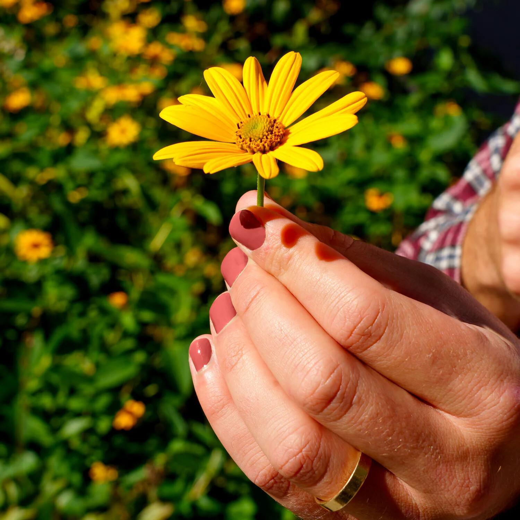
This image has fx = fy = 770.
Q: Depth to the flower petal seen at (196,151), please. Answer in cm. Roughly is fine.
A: 19 centimetres.
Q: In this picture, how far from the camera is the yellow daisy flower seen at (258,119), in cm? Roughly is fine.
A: 21 centimetres.
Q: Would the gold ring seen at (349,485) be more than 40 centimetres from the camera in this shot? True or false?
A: False.
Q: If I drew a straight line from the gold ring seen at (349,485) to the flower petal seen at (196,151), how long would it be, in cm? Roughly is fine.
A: 9 centimetres.
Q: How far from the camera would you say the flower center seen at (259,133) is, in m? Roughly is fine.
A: 0.20 metres.
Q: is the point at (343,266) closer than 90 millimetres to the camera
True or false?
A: False.
